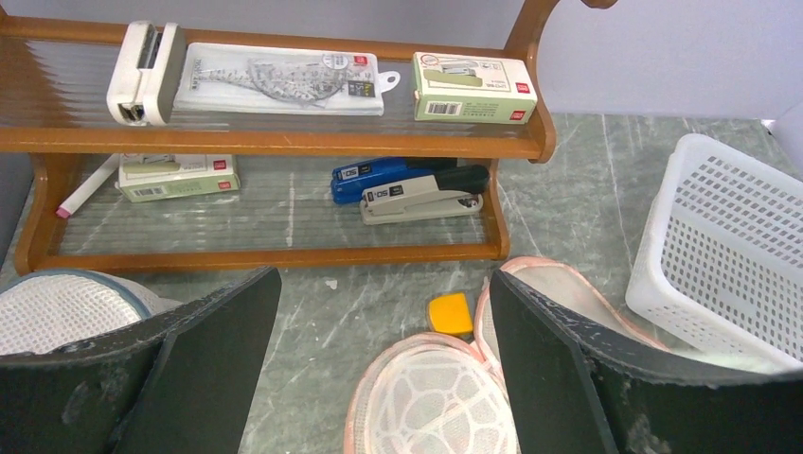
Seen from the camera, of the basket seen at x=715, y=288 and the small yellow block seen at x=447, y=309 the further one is the basket.
